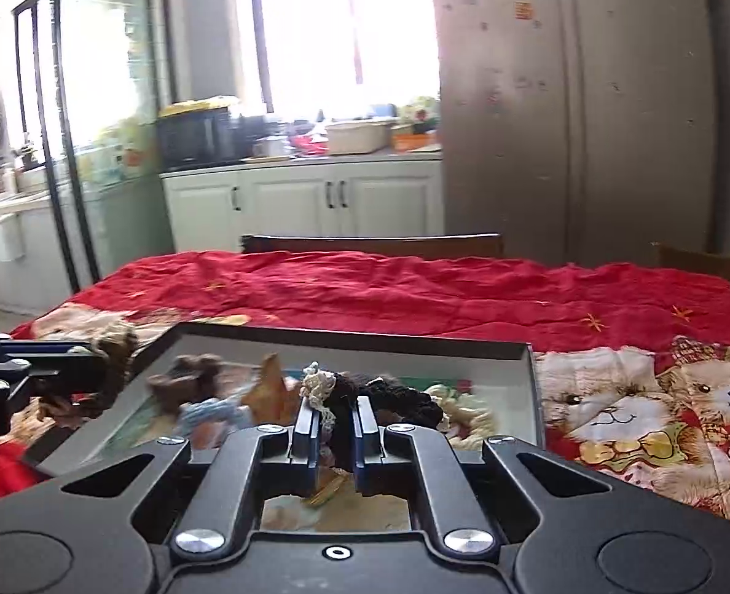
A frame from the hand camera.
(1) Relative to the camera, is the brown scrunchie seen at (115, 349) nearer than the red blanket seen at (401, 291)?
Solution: Yes.
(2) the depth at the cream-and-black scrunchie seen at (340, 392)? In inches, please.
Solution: 5.4 inches.
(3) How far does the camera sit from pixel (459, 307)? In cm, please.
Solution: 49.0 centimeters.
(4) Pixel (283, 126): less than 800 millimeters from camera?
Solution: No.
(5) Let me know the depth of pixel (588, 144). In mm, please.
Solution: 1196 millimeters.
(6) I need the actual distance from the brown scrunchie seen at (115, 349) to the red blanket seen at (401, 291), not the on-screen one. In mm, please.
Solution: 368 millimeters.
